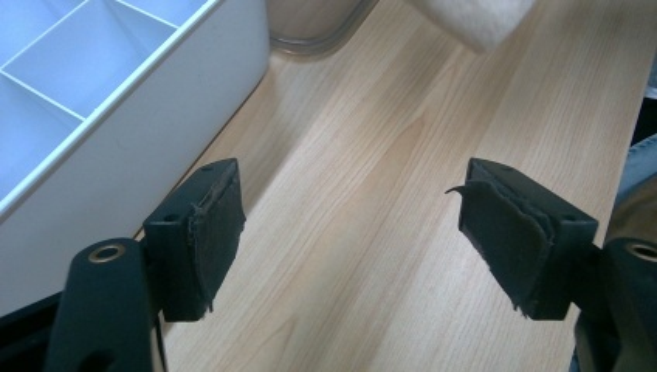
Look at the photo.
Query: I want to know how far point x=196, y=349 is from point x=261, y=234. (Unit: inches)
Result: ~2.5 inches
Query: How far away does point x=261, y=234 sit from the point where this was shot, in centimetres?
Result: ~18.2 centimetres
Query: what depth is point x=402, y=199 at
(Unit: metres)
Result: ~0.193 metres
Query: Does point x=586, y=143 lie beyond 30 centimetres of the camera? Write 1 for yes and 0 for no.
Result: 0
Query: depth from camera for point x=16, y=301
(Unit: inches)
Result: ~4.9 inches
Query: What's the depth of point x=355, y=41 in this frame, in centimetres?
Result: ~24.1 centimetres
